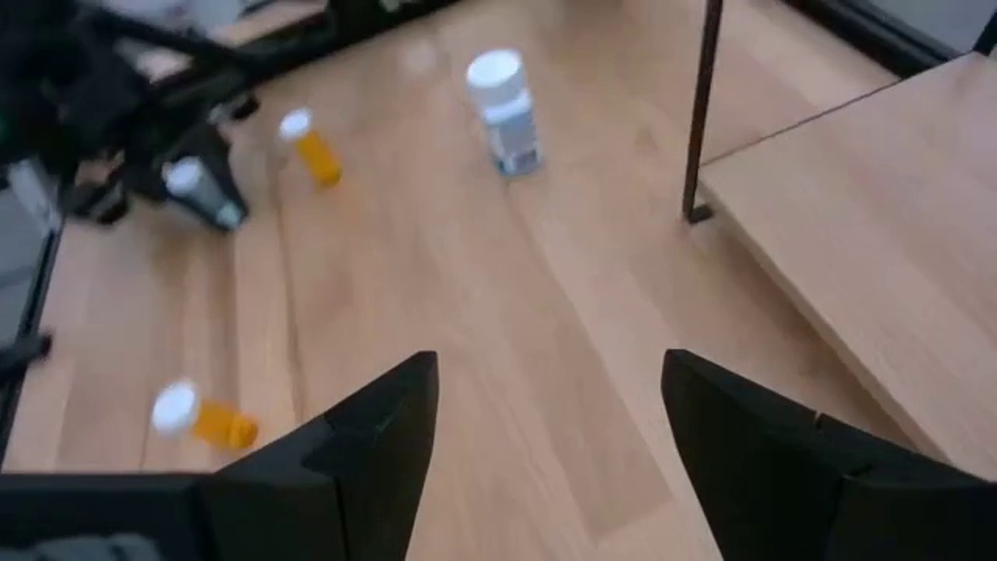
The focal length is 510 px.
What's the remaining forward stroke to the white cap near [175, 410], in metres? 0.140
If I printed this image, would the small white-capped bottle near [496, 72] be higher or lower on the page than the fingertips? higher
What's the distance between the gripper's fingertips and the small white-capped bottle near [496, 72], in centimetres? 29.0
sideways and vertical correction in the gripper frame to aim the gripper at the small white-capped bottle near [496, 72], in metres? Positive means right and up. -0.015, 0.071
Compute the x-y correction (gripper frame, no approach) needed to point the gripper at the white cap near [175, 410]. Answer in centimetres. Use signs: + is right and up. -19.2, -10.8
